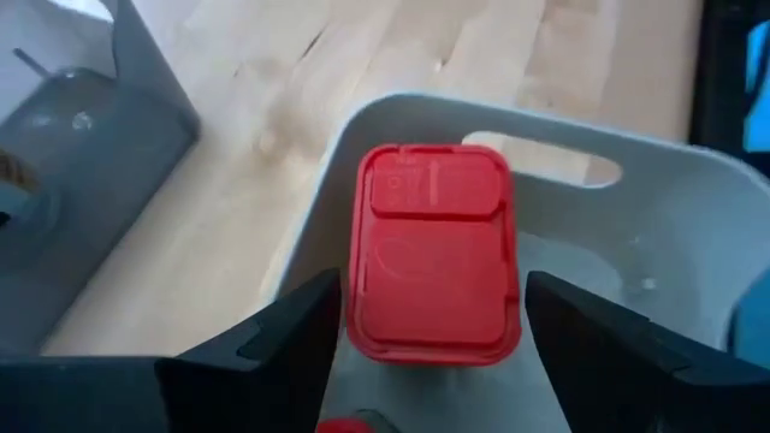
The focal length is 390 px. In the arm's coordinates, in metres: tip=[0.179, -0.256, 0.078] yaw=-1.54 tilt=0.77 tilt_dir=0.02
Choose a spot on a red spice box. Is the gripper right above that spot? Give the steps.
Red spice box: pixel (433, 254)
Going straight down, the gripper lands at: (424, 288)
Error right in the picture ≈ 0.002 m
Error up in the picture ≈ 0.008 m
Picture right, in the arm's axes = (cos(yaw), sin(yaw)) = (cos(-1.54), sin(-1.54)) = (0.031, -1.000)
Picture up, in the arm's axes = (-sin(yaw), cos(yaw)) = (1.000, 0.031)
Move = error right * picture right + error up * picture up = 0.002 * (0.031, -1.000) + 0.008 * (1.000, 0.031) = (0.008, -0.002) m
Target = tip + move = (0.179, -0.256) + (0.008, -0.002) = (0.187, -0.258) m
Length of the move = sqrt(0.008^2 + (-0.002)^2) = 0.008 m
Lined up (within 0.02 m)? 0.008 < 0.02, so yes
